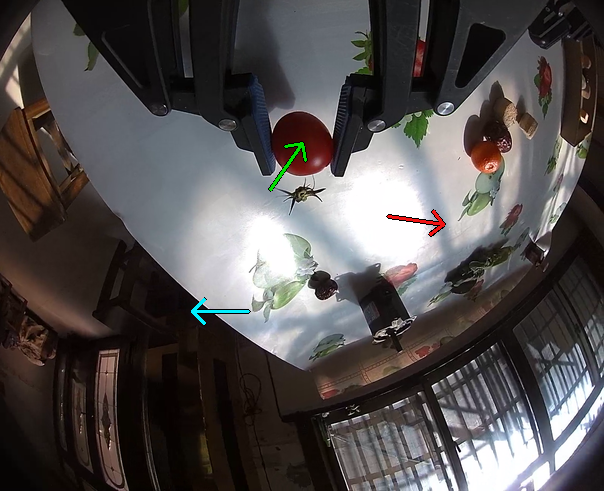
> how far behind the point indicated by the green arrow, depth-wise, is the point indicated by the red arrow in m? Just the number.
0.143
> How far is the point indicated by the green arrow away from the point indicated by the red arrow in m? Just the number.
0.221
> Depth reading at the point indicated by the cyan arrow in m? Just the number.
1.114
